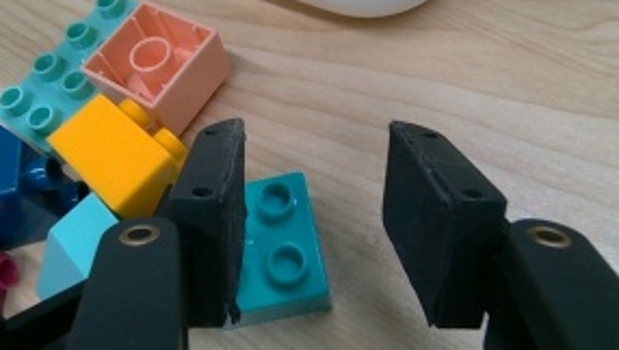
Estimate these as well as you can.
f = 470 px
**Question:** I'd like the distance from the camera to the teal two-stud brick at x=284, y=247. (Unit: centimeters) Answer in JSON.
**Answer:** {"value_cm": 11.1}

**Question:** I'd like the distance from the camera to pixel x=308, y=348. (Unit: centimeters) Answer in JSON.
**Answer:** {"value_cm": 12.1}

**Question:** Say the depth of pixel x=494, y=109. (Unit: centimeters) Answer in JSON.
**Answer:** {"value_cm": 14.4}

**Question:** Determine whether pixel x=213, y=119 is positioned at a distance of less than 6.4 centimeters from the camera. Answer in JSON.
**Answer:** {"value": false}

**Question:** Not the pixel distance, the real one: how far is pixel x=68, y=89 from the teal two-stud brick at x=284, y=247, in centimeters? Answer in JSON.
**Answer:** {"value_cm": 9.2}

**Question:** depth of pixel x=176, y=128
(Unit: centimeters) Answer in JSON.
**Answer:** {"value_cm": 14.1}

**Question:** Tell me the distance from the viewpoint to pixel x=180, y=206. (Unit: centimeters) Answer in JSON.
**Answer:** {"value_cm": 7.3}

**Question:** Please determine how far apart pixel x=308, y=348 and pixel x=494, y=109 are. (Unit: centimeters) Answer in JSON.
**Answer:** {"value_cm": 8.8}

